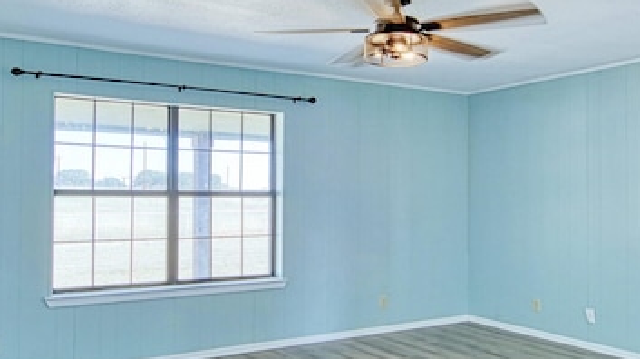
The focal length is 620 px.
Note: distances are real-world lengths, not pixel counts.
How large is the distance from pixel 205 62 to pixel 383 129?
1892 mm

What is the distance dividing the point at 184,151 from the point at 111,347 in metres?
1.62

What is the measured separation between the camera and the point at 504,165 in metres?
6.19

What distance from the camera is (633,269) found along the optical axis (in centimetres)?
505

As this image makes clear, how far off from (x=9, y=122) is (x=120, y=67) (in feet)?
2.88

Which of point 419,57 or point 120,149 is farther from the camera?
point 120,149

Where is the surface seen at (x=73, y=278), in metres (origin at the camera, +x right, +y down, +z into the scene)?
(-1.84, 0.74, 4.61)

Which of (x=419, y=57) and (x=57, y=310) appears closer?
(x=419, y=57)

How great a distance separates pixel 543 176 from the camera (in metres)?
5.82

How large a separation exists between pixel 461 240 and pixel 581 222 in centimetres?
136

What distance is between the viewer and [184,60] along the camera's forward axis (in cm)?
498

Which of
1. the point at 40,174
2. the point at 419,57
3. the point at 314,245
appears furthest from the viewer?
the point at 314,245

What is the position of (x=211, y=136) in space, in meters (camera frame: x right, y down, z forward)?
(-0.92, -0.36, 5.21)

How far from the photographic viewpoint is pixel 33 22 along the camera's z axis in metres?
4.02

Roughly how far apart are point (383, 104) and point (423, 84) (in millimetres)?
464

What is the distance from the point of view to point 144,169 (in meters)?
4.88

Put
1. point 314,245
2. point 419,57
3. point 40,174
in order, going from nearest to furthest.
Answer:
point 419,57 → point 40,174 → point 314,245

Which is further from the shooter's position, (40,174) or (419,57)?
(40,174)

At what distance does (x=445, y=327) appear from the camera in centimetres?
618

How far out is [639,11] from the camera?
370cm

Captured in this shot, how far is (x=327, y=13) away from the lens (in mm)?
3747

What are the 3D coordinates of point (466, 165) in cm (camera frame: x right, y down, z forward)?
(158, -15, 660)

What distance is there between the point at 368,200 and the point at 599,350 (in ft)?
7.89
